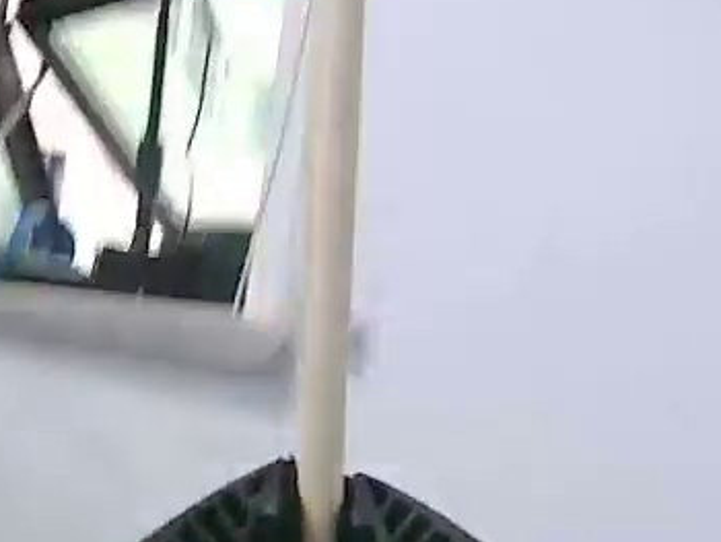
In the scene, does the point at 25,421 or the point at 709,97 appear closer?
the point at 709,97

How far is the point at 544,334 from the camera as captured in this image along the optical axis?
20.03 inches

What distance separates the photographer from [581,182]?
0.51 metres

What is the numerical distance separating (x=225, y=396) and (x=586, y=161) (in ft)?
1.05

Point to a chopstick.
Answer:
(330, 114)

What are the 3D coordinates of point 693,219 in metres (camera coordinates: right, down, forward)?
(0.165, -0.026, 0.467)

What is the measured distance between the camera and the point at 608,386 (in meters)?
0.48

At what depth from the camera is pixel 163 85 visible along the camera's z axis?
1044 mm

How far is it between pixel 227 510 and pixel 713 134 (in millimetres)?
416

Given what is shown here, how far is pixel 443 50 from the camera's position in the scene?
22.87 inches

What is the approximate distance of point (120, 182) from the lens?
3.509ft

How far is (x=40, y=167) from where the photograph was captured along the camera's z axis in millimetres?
1217

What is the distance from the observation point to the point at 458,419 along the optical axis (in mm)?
539

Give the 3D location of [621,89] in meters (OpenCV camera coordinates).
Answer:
(0.139, -0.097, 0.502)

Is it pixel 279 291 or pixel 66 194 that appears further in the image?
pixel 66 194

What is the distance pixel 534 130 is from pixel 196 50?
583 mm

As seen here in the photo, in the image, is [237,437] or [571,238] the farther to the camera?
[237,437]

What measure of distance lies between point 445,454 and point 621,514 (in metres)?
0.11
